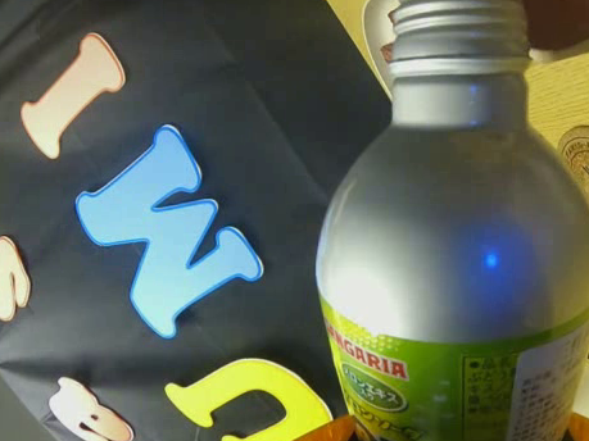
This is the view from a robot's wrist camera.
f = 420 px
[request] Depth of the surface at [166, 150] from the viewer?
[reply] 737 millimeters
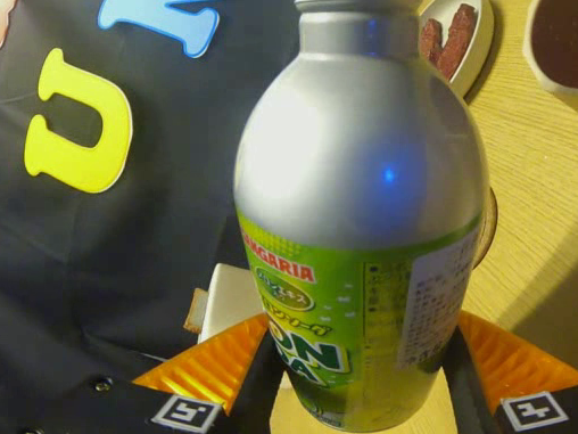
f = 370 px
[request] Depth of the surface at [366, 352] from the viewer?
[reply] 96 millimeters
